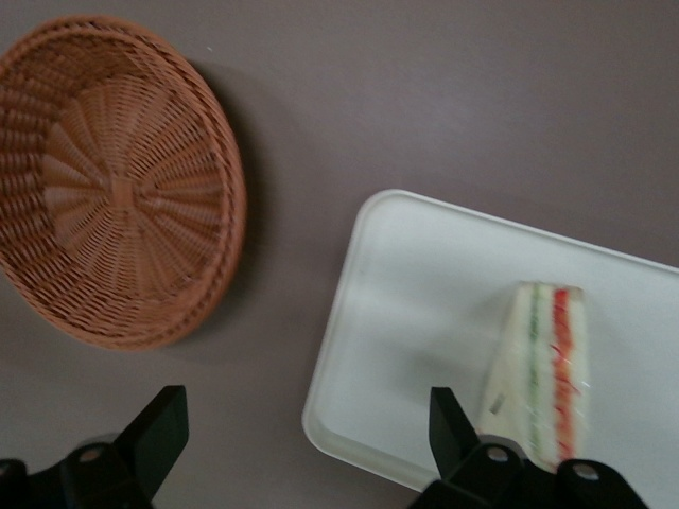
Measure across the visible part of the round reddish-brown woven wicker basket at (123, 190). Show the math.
Actual size ≈ 28.4 cm
Edge pixels: (122, 20), (122, 348)
Size in the image = 348 - 20 = 328 px
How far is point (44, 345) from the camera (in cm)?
48.5
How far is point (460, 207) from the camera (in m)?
0.339
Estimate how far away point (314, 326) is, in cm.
39.4
